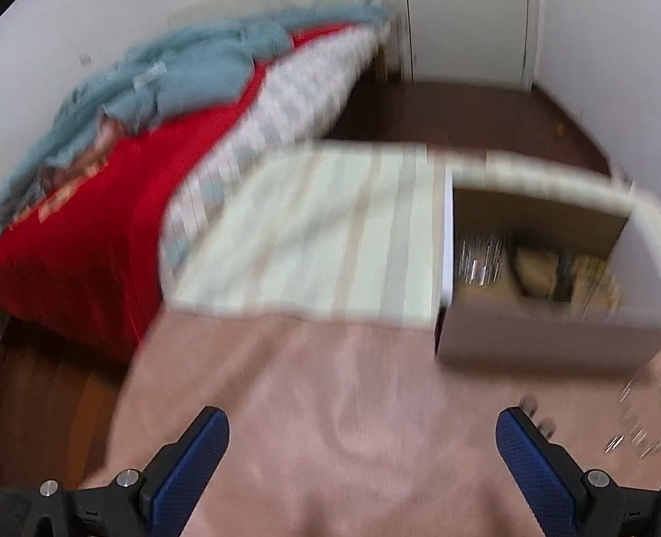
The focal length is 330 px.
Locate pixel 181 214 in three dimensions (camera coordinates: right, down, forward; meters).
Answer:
(-0.175, -0.068, 0.351)

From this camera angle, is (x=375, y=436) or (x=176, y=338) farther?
(x=176, y=338)

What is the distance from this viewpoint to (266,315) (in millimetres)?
264

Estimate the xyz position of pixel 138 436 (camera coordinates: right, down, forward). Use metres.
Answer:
(-0.162, 0.129, 0.207)

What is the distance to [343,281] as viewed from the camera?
0.907ft

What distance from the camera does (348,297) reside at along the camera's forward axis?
264mm

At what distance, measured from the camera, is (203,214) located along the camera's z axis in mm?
365

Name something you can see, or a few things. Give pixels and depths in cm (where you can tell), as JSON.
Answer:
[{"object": "red blanket", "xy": [71, 240]}, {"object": "bracelet", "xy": [645, 423]}, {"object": "box", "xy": [555, 335], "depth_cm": 16.0}, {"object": "striped cloth", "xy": [321, 240], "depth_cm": 31.3}, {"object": "pink cloth", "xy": [358, 484], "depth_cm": 16.9}]

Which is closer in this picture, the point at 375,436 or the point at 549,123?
the point at 375,436

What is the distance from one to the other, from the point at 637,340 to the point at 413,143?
4.320 ft

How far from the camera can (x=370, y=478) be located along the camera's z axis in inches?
6.70

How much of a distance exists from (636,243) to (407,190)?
240 millimetres

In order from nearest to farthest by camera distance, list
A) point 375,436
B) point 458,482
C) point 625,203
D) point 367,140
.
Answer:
point 458,482, point 375,436, point 625,203, point 367,140

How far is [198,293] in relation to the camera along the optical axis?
293mm

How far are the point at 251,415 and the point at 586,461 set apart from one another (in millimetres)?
242

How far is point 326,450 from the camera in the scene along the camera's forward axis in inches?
7.35

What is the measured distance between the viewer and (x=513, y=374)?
0.20 meters

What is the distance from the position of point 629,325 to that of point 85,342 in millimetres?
857
